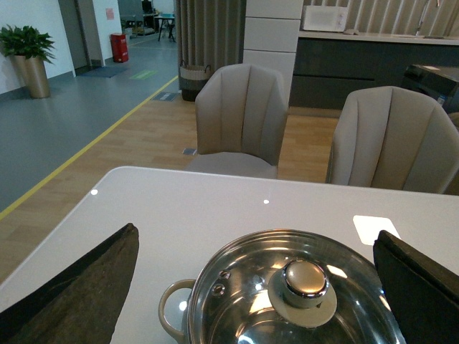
My camera shows the lid knob located at (305, 280); should I move up or down in this frame to point straight at it?
=> For the jaws to point directly at the lid knob located at (305, 280), the camera frame direction is down.
If the hand keeps moving straight where it points, how far until the fingertips are level with the lid knob located at (305, 280), in cm?
=> The forward offset of the lid knob located at (305, 280) from the gripper's fingertips along the tool axis is 11.0 centimeters.
Exercise: find the lateral displacement from the fingertips to the lid knob located at (305, 280). [cm]
=> The left/right displacement of the lid knob located at (305, 280) relative to the tool tip is 6.5 centimeters right.
